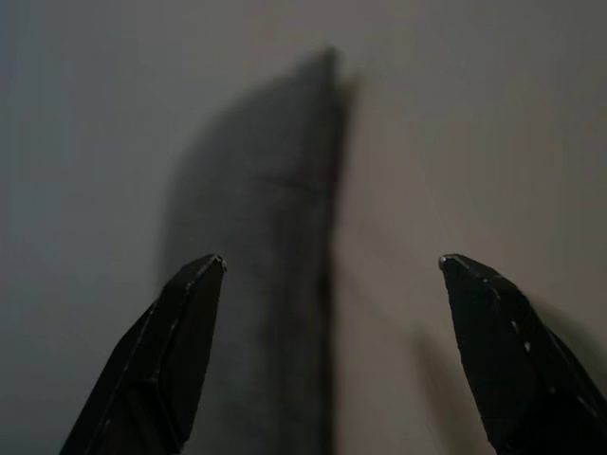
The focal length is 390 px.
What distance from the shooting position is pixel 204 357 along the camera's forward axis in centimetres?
9.2

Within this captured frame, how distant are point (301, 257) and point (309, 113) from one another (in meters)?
0.098

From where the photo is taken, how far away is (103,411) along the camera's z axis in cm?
6.2

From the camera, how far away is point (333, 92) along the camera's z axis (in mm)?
269

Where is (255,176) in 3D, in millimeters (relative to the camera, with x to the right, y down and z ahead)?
(-34, -33, 253)

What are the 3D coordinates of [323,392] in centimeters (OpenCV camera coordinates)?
(1.0, 9.9, 23.0)

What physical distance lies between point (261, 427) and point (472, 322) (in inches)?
7.45

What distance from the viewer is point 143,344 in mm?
73

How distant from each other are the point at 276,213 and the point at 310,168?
0.040m

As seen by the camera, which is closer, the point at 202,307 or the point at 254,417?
the point at 202,307

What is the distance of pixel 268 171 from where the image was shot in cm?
25.4

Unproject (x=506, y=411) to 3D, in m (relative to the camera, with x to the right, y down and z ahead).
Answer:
(0.040, 0.037, 0.077)

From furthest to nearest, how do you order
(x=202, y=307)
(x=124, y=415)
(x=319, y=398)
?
(x=319, y=398)
(x=202, y=307)
(x=124, y=415)

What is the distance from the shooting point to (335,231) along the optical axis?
0.242 metres

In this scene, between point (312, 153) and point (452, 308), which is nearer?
point (452, 308)

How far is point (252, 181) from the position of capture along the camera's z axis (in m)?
0.253

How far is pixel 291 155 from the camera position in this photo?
259mm

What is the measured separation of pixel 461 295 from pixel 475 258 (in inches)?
1.57

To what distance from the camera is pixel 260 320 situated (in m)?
0.246

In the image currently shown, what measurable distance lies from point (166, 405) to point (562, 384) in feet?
0.229

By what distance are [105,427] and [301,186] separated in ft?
0.705

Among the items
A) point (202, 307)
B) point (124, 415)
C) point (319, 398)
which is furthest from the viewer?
point (319, 398)

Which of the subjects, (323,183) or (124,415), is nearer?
(124,415)
